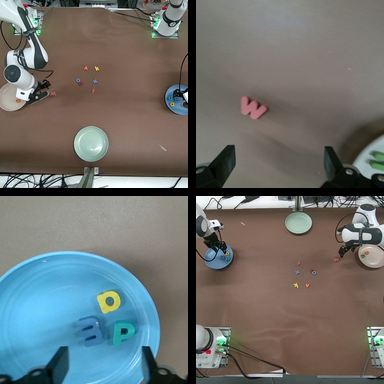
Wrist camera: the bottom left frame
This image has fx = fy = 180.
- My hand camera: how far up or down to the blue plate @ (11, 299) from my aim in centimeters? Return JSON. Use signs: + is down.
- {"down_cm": -5}
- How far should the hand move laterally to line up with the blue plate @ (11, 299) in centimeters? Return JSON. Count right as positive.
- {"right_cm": -10}
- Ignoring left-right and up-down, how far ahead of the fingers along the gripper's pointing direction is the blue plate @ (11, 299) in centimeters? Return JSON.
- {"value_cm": 3}
